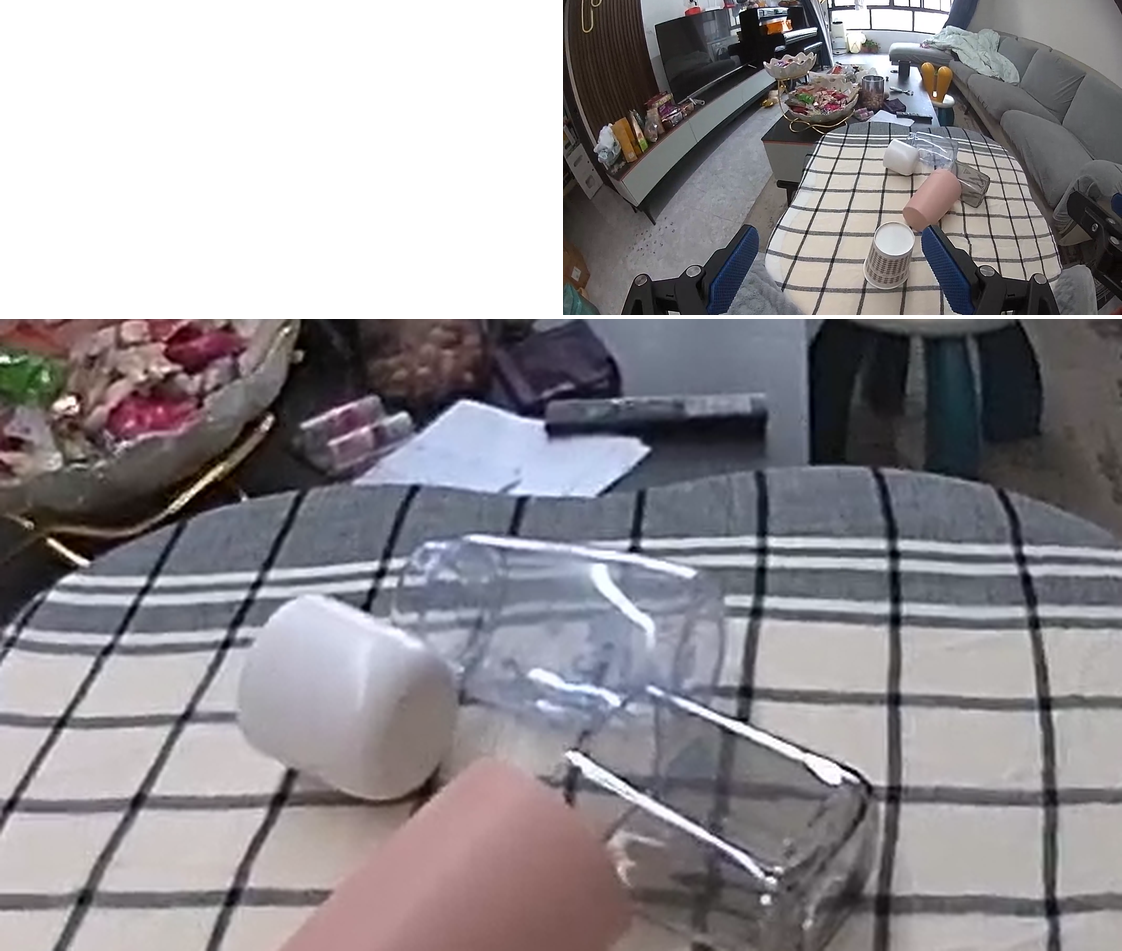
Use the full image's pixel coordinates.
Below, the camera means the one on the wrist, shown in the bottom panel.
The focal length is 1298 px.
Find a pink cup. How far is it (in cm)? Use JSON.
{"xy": [444, 939], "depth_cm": 35.6}
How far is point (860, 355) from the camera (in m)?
1.589
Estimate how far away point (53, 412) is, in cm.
76.5
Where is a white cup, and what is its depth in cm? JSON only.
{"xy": [350, 696], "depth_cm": 45.0}
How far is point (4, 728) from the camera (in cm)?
51.7
